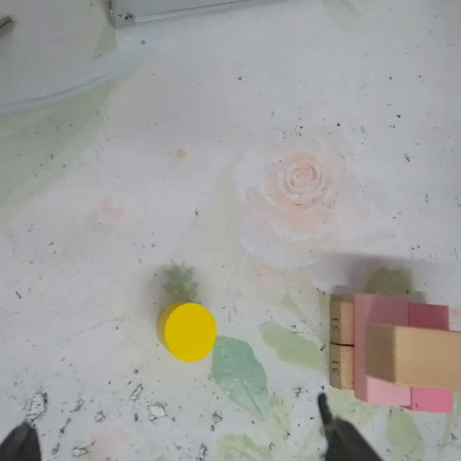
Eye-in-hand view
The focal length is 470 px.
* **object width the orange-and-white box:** Orange-and-white box not visible.
